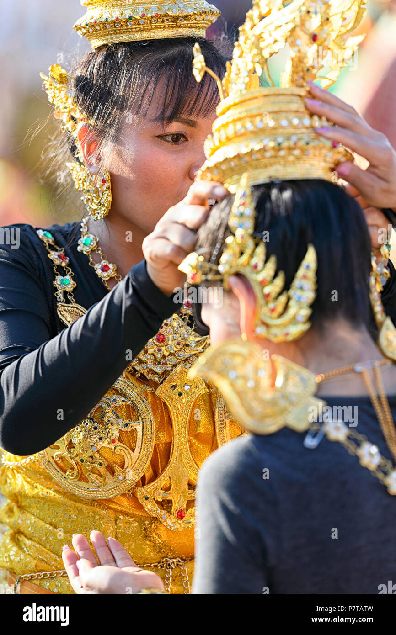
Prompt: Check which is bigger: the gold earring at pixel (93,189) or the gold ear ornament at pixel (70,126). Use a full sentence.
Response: Comparing the real dimensions of the gold earring at pixel (93,189) and the gold ear ornament at pixel (70,126), the bigger is the gold ear ornament.

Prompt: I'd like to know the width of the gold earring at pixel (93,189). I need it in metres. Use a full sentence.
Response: To grasp the gold earring at pixel (93,189), the gripper must open about 0.04 m.

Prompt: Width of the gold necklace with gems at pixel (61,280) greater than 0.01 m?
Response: Yes

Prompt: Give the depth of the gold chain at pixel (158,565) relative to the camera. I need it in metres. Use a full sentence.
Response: The gold chain at pixel (158,565) lies at roughly 1.47 m from the camera.

